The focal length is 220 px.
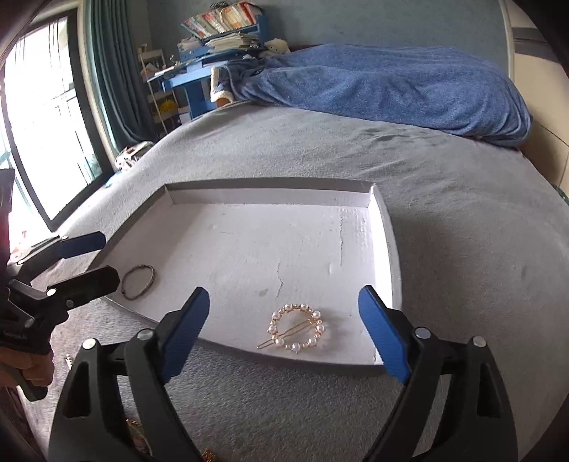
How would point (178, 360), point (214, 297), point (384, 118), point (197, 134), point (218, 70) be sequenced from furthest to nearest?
point (218, 70), point (384, 118), point (197, 134), point (214, 297), point (178, 360)

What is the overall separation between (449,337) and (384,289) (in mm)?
76

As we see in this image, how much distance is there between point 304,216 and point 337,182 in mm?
54

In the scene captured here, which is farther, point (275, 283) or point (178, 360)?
point (275, 283)

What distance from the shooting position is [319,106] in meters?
0.730

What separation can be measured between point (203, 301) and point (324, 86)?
0.881m

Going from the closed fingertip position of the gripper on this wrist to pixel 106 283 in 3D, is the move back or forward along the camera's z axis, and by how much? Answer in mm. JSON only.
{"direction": "back", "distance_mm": 26}

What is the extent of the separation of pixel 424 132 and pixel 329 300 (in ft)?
2.068

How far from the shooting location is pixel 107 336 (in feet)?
0.494

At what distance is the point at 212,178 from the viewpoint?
0.367 meters

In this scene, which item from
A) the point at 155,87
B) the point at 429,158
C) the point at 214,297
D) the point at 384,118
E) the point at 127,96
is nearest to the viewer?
the point at 214,297

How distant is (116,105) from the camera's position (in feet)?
3.870

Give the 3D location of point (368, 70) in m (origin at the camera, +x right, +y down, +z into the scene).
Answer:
(0.366, -0.687, 0.682)

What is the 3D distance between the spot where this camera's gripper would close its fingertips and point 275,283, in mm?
59

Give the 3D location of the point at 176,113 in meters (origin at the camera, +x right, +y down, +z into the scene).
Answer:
(-1.031, -1.169, 1.727)

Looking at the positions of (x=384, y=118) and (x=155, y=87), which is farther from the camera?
(x=155, y=87)

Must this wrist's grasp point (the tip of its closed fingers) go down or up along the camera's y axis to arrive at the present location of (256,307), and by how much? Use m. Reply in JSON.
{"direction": "down", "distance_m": 0.024}

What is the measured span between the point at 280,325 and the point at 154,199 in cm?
25.0

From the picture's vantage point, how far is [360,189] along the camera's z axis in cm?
23.2

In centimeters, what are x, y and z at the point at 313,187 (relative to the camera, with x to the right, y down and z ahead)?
(3.6, -5.2, 24.7)

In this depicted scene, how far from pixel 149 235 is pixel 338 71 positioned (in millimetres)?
882

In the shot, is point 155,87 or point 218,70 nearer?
point 218,70

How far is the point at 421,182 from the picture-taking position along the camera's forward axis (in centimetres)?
29.5

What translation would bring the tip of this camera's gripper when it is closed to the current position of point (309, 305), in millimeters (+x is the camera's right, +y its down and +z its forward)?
(21, 21, 37)

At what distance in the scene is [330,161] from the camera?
36.3 cm

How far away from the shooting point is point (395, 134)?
0.469 metres

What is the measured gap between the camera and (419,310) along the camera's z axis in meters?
0.148
